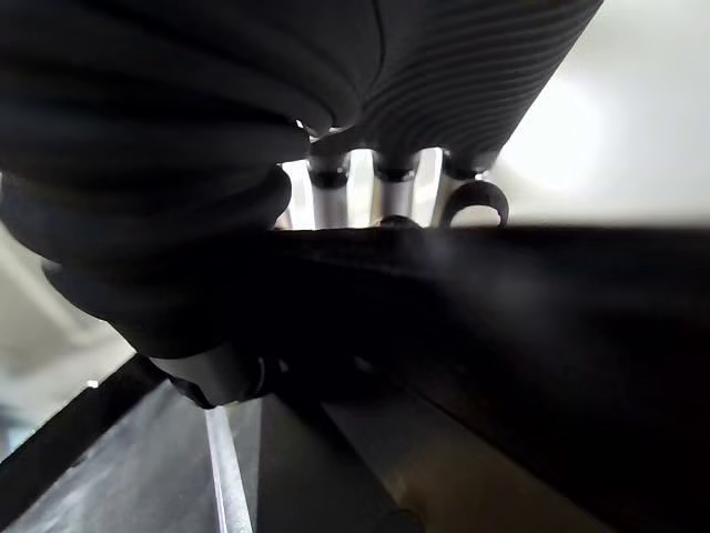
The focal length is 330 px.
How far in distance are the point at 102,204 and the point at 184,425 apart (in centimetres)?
6.1

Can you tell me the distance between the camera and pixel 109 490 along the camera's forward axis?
78 mm

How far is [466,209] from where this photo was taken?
0.11m

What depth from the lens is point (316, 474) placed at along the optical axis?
0.07m

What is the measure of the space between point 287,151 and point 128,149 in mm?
25

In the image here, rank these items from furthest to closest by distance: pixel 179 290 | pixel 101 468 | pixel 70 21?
pixel 101 468 > pixel 179 290 > pixel 70 21

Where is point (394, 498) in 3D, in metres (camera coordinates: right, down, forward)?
(0.009, 0.040, 0.062)

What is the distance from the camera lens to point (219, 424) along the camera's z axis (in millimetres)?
86

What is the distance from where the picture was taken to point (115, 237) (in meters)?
0.05

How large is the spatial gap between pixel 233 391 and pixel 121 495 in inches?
1.33

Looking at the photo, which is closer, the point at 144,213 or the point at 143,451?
the point at 144,213

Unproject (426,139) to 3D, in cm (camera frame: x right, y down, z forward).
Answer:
(2.2, -3.7, 8.9)

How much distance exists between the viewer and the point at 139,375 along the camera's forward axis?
0.10 meters

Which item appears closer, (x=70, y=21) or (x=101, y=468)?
(x=70, y=21)

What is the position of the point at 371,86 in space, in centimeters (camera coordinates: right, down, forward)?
(0.5, -3.7, 6.5)

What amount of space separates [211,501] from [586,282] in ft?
0.33

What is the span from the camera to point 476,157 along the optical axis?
0.10 m

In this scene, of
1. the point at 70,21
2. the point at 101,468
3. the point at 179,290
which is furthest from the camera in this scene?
the point at 101,468

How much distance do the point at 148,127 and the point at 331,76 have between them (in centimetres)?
2.9

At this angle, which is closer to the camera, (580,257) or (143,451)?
(580,257)

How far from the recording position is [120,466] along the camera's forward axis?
8.2 cm

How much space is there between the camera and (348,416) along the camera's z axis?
68mm

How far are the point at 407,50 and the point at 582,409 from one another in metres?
0.06
